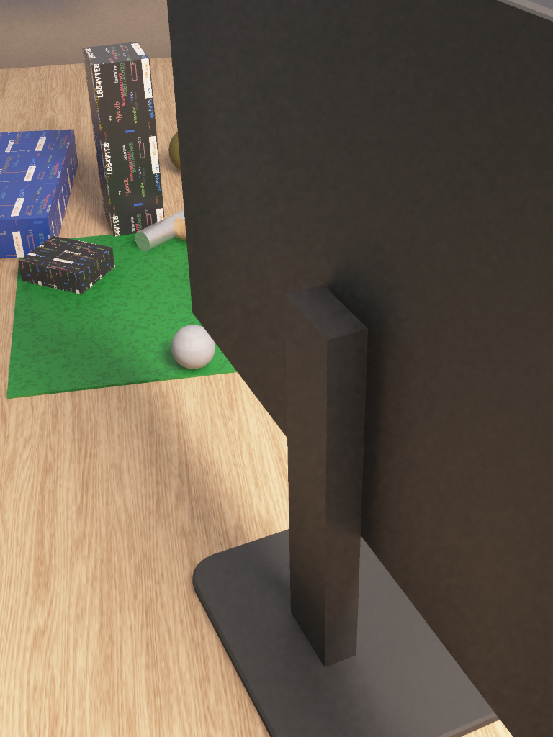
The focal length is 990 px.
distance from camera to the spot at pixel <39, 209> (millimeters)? 1205 mm
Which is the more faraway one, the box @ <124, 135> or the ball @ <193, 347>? The box
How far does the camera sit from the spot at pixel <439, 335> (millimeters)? 472 mm
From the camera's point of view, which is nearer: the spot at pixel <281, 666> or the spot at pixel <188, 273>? The spot at pixel <281, 666>
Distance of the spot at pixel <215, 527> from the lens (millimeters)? 815 mm
